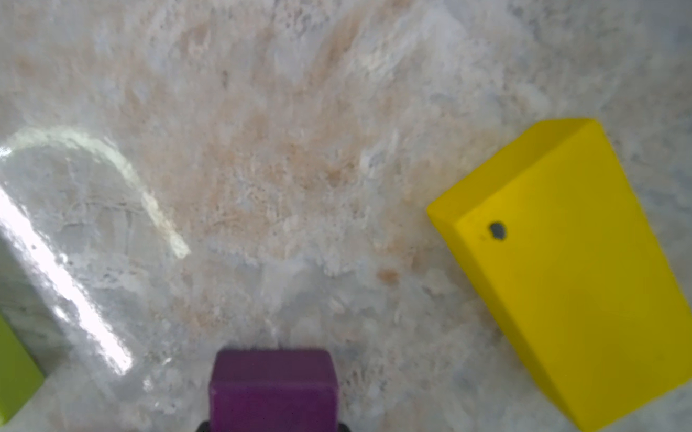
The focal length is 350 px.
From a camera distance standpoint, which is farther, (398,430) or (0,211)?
(398,430)

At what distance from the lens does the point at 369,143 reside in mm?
83

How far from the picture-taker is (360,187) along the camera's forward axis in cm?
8.4

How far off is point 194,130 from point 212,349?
2.01 inches

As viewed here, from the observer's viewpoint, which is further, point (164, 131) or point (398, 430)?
point (398, 430)

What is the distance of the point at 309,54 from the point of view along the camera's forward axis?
76mm

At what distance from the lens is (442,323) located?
0.096 meters

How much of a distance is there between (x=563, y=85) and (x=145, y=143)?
0.304ft

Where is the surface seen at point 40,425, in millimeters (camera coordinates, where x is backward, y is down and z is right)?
(-79, 54, -83)

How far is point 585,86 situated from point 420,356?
69 mm

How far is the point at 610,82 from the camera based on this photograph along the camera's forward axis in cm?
9.2

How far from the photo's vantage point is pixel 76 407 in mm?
80

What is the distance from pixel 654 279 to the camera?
0.085 meters

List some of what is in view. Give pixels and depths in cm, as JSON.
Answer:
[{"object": "held brick", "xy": [273, 392], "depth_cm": 7.4}]

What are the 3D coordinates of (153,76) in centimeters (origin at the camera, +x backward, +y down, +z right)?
(-7.0, -2.8, -4.1)

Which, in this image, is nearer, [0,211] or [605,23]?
[0,211]

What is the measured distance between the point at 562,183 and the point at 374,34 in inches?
1.81

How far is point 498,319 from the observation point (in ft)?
0.310
